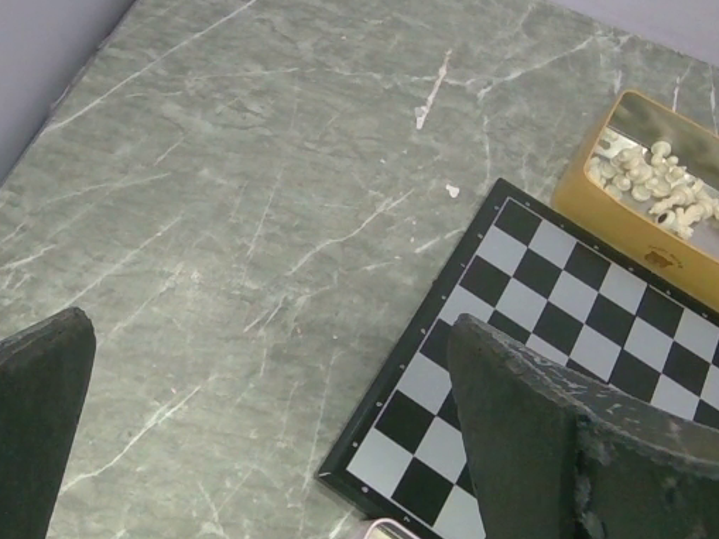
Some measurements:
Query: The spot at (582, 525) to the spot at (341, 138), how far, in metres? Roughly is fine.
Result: Approximately 0.46 m.
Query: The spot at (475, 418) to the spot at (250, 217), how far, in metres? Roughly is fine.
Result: Approximately 0.36 m.
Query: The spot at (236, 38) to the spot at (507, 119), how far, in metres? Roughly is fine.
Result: Approximately 0.26 m.
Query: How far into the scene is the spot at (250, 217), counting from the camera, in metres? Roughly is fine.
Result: Maybe 0.47 m.
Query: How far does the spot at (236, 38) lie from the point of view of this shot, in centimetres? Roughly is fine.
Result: Close to 53 cm.
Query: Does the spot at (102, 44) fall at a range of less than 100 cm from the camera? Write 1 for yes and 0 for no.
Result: 1
